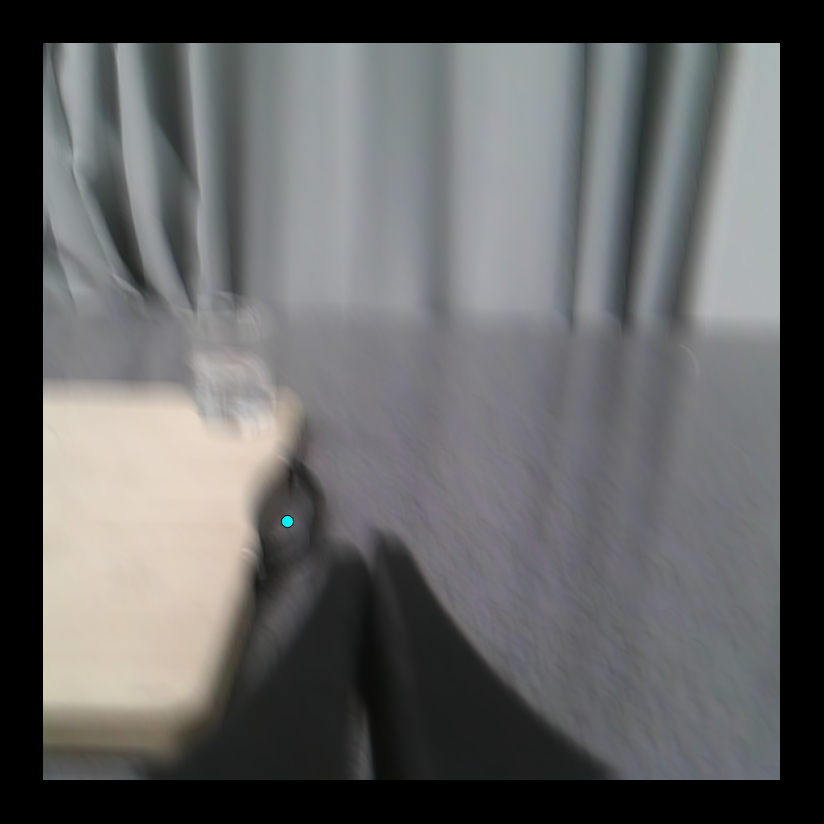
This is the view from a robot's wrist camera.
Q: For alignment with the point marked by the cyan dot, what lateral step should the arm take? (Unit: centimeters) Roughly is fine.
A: left by 4 cm
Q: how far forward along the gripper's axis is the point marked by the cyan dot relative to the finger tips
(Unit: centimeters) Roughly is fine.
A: 21 cm
